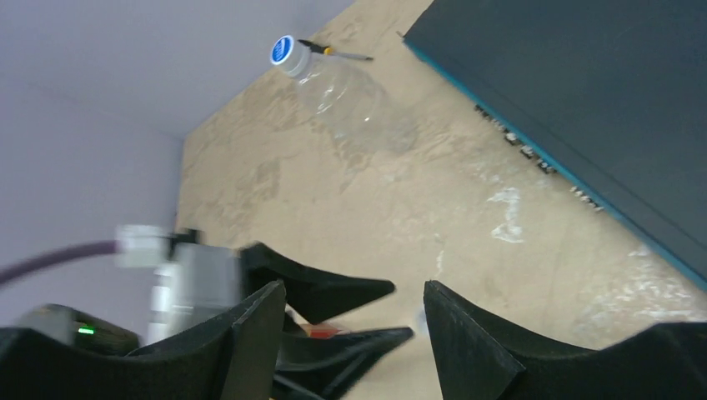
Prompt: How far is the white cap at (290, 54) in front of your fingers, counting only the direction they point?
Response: 24.4 centimetres

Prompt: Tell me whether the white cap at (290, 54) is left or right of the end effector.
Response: left

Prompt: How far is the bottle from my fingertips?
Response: 26.3 centimetres

